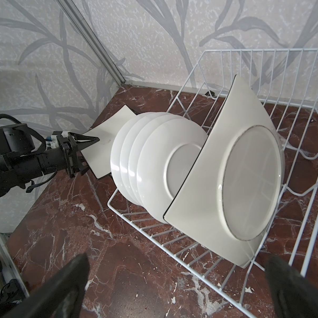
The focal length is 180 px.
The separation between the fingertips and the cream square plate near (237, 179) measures 16.8 centimetres.
